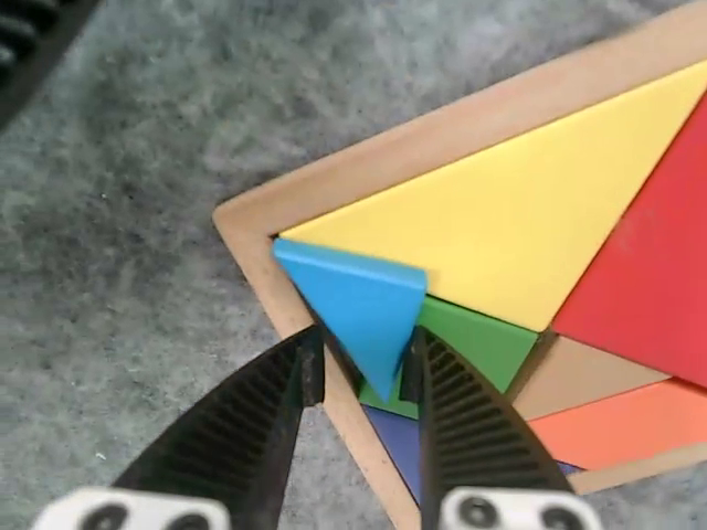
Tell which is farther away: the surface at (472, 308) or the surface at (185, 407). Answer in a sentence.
Comparing how far the surface at (472, 308) and the surface at (185, 407) are from the camera, the farther is the surface at (185, 407).
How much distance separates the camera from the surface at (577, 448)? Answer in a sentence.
The surface at (577, 448) is at a depth of 14.2 centimeters.
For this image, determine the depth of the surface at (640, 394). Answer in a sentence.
In this image, the depth of the surface at (640, 394) is roughly 13.4 centimeters.
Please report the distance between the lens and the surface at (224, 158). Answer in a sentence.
Relative to the camera, the surface at (224, 158) sits at a depth of 11.6 centimeters.
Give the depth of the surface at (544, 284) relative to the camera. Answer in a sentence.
The image puts the surface at (544, 284) at a depth of 12.1 centimeters.
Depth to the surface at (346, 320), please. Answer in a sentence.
From the look of it, the surface at (346, 320) is 12.0 centimeters from the camera.
